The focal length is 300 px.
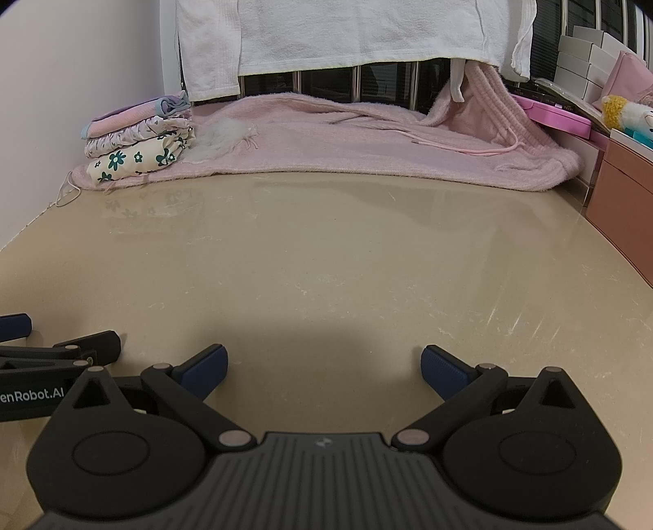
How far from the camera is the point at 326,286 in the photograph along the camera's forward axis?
20.8cm

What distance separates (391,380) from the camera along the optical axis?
5.98 inches

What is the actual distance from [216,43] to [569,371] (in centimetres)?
73.2

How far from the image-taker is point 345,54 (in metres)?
0.487

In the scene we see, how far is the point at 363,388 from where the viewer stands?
149 mm

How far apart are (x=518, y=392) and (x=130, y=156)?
1.615ft

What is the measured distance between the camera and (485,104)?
17.91 inches

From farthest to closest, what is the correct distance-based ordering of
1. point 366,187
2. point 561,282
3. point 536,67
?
1. point 536,67
2. point 366,187
3. point 561,282

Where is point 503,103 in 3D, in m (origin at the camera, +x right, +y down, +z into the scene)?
(0.325, -0.328, 0.428)

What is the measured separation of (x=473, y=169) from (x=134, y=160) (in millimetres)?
495

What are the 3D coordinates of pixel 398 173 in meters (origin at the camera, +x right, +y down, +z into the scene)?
(0.091, -0.138, 0.371)

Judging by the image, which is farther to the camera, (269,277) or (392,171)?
(392,171)

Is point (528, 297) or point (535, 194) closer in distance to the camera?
point (528, 297)

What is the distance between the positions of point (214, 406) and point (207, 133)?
1.420 feet

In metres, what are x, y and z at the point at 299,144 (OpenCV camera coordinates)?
(-0.044, -0.205, 0.430)

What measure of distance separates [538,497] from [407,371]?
124 millimetres

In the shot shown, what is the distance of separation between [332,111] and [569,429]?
0.648 meters

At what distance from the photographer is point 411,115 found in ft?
1.852

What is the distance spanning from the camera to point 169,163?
383 millimetres

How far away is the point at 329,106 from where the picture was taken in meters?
0.560

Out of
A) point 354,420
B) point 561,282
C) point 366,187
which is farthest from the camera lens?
point 366,187

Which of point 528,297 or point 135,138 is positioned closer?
point 528,297

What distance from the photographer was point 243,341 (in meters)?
0.171
